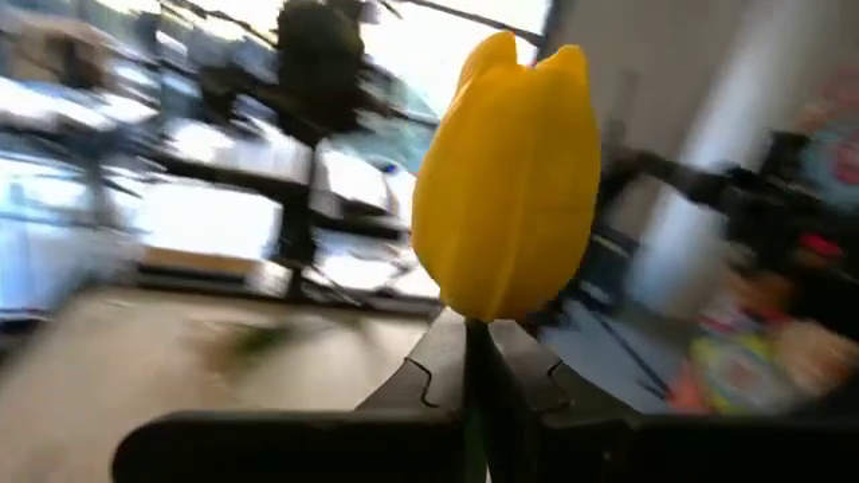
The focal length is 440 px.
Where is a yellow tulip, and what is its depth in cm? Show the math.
Position in the image: (510, 188)
Opposite edges: (482, 319), (529, 66)
Apparent size = √((529 − 482)² + (319 − 66)²) = 257 px
Real size ≈ 5.1 cm
Depth = focal length × real size / apparent size = 440 × 5.1 / 257 = 8.7 cm
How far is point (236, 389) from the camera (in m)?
0.663
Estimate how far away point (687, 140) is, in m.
3.547
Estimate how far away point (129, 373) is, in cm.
63.7
